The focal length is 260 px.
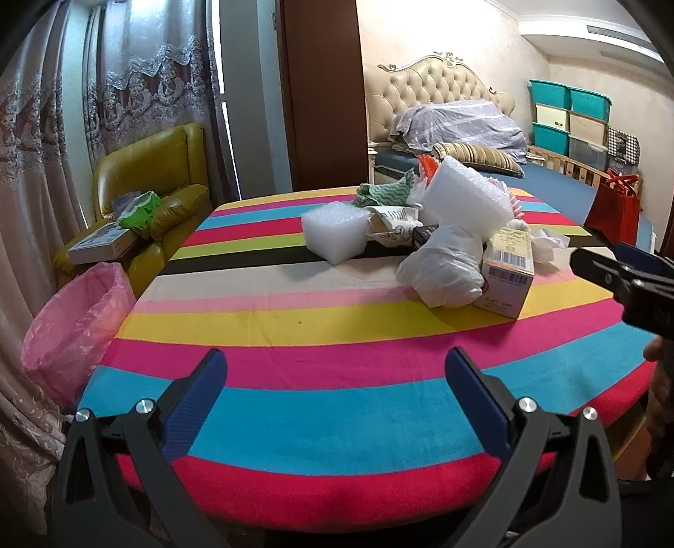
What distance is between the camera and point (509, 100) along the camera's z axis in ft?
6.548

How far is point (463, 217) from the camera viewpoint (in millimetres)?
221

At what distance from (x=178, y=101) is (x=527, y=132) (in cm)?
378.3

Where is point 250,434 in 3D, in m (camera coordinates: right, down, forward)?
(-0.058, 0.108, 0.146)

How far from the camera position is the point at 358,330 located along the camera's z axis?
0.222 meters

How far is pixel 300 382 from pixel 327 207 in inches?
8.71

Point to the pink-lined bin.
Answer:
[73,324]

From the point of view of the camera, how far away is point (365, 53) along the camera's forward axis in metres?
1.562

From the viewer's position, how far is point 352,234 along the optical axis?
11.80 inches

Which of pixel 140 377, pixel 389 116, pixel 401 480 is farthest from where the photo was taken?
pixel 389 116

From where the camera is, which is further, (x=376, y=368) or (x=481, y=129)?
(x=481, y=129)

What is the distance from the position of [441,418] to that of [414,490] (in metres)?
0.054

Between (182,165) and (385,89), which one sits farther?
(385,89)

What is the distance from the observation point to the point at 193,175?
51.83 inches

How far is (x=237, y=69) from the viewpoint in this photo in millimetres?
1127

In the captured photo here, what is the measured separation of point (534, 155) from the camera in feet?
7.563

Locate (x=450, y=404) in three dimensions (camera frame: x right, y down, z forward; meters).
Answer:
(0.079, 0.091, 0.154)

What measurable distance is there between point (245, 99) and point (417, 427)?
1708mm
